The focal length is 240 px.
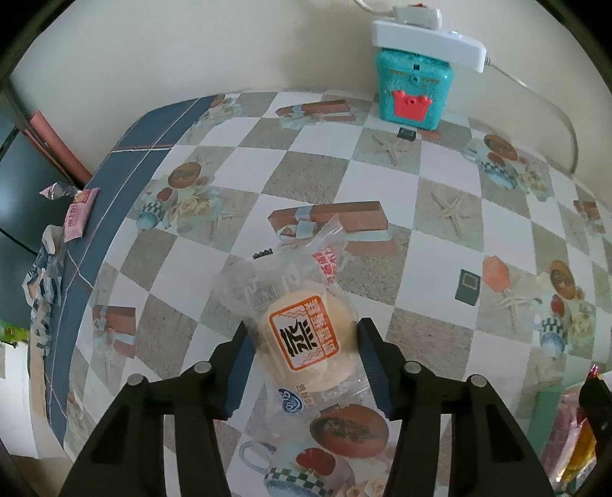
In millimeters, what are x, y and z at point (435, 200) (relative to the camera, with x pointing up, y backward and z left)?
(54, -176, -113)

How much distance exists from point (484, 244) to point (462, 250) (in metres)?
0.026

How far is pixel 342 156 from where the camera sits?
0.209 m

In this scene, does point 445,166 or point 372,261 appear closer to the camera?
point 372,261

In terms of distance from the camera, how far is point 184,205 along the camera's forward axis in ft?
0.716

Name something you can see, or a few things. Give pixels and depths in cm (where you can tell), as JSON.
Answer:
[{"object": "clear-wrapped round cake", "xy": [306, 338]}, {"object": "checkered tablecloth", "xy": [306, 184], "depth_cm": 20.2}]

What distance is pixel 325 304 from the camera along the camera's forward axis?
104mm

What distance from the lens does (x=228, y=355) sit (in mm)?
82

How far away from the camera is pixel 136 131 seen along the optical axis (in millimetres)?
351

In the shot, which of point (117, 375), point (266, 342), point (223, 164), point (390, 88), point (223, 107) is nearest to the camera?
point (266, 342)

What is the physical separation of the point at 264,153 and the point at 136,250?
0.176m

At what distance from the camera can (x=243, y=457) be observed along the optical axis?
0.122 metres

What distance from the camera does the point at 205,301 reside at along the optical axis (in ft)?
0.569

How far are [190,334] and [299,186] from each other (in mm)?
156

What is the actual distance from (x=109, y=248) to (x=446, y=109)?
480 millimetres

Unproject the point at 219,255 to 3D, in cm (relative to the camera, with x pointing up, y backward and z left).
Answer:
(0.6, -18.8, 7.1)

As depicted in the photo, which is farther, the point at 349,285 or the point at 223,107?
the point at 223,107

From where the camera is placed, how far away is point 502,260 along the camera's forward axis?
145 mm
